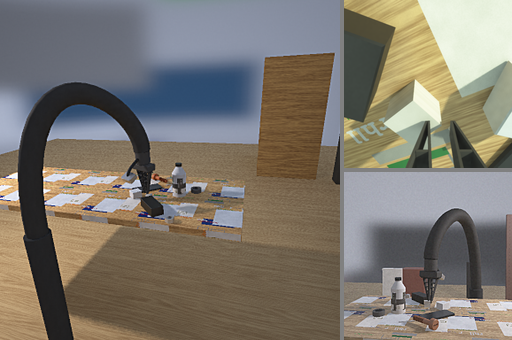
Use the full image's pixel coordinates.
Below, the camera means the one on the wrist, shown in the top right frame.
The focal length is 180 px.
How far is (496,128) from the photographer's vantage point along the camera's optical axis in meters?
0.129

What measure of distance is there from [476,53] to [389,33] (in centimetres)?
6.4

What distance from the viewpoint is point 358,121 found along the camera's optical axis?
16.3 cm

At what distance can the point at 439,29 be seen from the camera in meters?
0.125

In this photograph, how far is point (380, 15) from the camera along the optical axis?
119 millimetres

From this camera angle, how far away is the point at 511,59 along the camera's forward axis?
13.7cm

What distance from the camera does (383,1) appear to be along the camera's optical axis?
115 millimetres

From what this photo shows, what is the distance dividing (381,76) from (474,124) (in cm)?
9.2

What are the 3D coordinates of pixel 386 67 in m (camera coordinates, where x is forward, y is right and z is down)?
(0.138, -0.031, -0.012)

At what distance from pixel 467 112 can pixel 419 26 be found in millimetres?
83

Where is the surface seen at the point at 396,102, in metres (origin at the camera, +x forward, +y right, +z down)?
(0.136, -0.023, 0.014)

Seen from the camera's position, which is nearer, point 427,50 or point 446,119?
point 427,50

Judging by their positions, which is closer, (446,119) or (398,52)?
(398,52)

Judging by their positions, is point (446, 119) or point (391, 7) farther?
point (446, 119)

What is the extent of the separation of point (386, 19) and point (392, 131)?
100 millimetres

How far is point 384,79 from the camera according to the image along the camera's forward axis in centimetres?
14.3

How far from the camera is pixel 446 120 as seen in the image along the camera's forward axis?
164 mm
